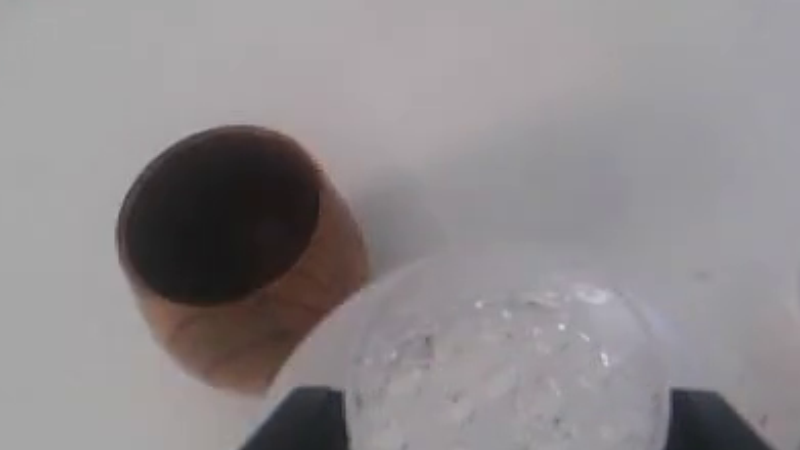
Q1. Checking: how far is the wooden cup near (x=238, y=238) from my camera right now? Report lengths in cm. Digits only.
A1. 34.8

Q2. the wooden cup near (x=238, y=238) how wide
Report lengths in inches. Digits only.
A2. 2.8

